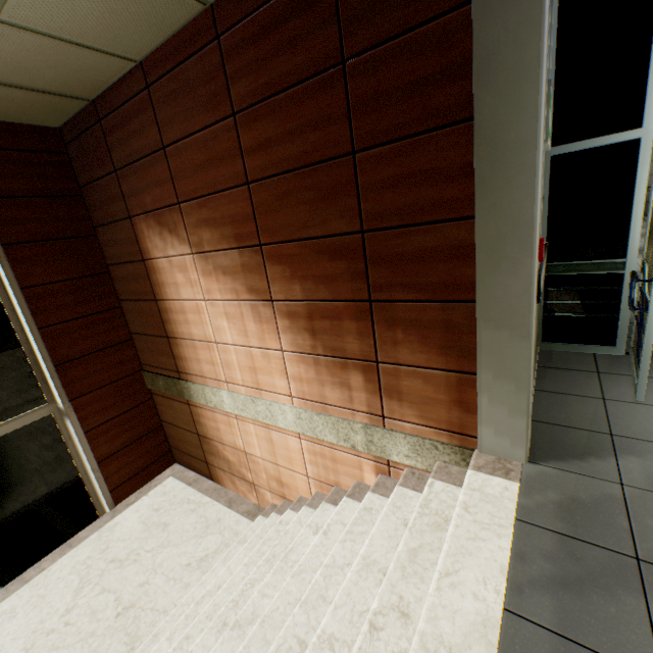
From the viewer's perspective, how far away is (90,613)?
133 inches

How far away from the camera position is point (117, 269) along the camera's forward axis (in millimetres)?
4418

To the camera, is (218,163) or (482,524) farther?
(218,163)

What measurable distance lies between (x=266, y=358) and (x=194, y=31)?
274cm

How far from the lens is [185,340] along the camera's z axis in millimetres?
4062

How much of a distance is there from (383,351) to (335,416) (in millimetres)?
888

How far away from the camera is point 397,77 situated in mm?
1857

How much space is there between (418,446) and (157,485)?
175 inches

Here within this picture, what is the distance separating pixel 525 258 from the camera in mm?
1780

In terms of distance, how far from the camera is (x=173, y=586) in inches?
139

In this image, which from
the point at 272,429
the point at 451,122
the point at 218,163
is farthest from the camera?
the point at 272,429

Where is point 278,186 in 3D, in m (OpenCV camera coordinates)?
(-0.38, -1.10, 2.55)

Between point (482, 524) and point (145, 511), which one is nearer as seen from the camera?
point (482, 524)

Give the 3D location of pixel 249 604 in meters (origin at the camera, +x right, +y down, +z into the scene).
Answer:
(-0.57, 2.05, 2.41)

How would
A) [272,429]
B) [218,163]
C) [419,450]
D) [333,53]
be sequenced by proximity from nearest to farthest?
[333,53], [419,450], [218,163], [272,429]

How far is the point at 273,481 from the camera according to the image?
401 centimetres

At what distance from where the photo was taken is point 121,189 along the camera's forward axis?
3.74 m

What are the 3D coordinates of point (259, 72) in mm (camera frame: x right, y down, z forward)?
(-474, -1799, 2316)

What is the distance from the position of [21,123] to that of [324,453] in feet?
16.5

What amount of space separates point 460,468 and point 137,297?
4.29 m

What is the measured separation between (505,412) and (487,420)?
5.5 inches

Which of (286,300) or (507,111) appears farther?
(286,300)

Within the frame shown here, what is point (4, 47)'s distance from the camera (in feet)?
7.98
